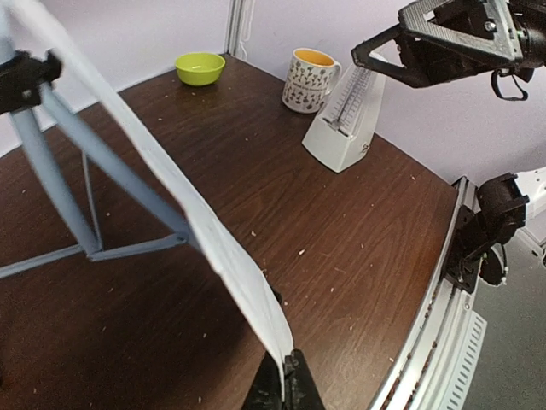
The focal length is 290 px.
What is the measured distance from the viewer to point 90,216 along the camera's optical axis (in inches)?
13.50

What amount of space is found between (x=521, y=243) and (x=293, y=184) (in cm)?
54.5

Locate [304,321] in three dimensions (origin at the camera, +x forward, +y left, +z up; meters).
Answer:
(0.322, -0.029, -0.127)

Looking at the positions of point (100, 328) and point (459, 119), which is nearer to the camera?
point (100, 328)

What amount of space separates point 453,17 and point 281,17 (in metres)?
0.604

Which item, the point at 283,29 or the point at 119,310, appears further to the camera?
the point at 283,29

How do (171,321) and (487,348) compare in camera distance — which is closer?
(171,321)

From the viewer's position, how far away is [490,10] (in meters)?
0.119

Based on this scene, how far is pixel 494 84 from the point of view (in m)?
0.197

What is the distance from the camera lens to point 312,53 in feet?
1.768

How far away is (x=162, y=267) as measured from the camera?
1.070 feet

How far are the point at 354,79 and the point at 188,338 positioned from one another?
42.3 centimetres

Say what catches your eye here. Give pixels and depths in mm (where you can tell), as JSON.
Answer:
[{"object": "patterned mug", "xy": [309, 79], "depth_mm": 514}, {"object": "tripod legs", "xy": [93, 247], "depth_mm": 262}, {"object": "yellow-green bowl", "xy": [200, 67]}, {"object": "white metronome", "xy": [345, 120], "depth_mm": 446}]

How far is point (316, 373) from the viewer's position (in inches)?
11.26

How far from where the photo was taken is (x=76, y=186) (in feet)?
1.199

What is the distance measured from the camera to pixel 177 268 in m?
0.330

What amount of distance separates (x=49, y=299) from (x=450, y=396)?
1.721ft

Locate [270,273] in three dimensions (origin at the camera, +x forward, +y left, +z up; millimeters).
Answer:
(352, 12, -75)
